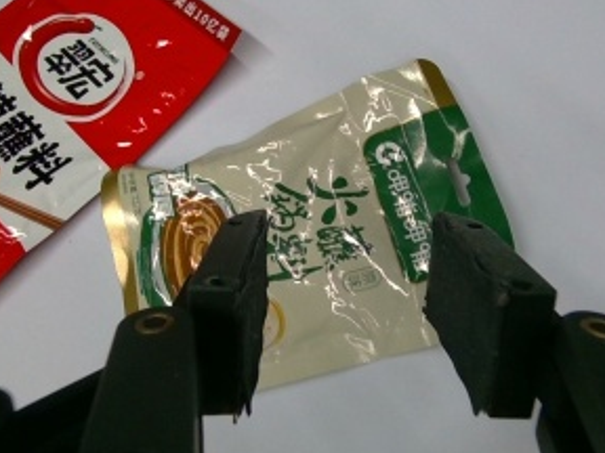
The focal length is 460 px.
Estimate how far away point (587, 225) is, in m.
0.203
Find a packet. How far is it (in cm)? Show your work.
Position in the image: (332, 244)
Opposite edges: (265, 129), (353, 365)
Size in the image = √((353 - 265)² + (365 - 129)²) = 252 px
Actual size ≈ 12.1 cm
Distance from the camera = focal length · actual size / size in the image = 460 · 12.1 / 252 = 22.1 cm
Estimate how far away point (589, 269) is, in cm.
19.7
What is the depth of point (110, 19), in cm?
27.5
